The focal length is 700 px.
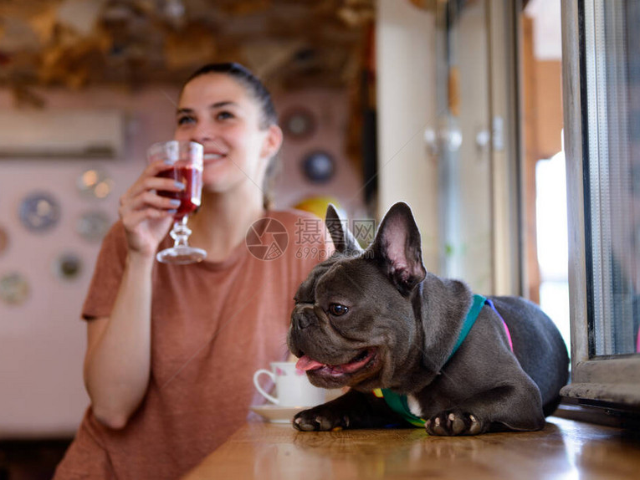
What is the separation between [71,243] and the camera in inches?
190

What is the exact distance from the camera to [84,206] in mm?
4820

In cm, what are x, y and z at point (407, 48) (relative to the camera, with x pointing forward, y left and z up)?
(204, -25, 56)

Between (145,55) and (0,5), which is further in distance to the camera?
(145,55)

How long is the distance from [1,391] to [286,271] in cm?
452

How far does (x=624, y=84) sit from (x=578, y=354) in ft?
1.02

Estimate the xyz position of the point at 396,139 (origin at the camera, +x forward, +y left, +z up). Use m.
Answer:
(1.34, -0.15, 0.19)

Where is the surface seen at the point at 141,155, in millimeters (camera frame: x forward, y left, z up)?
(4766, 1222, 576)

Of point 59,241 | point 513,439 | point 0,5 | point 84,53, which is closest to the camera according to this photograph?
point 513,439

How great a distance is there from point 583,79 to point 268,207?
417 millimetres

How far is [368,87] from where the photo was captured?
276 centimetres

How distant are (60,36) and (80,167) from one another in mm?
1389

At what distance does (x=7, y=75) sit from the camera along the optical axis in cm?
467

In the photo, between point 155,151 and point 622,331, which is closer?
point 622,331

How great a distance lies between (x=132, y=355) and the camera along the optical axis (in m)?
1.15

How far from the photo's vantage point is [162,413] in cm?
121

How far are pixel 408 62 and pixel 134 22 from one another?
7.59ft

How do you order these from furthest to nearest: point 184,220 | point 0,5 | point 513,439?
1. point 0,5
2. point 184,220
3. point 513,439

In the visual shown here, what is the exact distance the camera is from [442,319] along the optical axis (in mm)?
795

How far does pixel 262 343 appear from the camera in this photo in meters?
1.08

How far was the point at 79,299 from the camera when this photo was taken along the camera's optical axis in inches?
190

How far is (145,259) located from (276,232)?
0.45 m
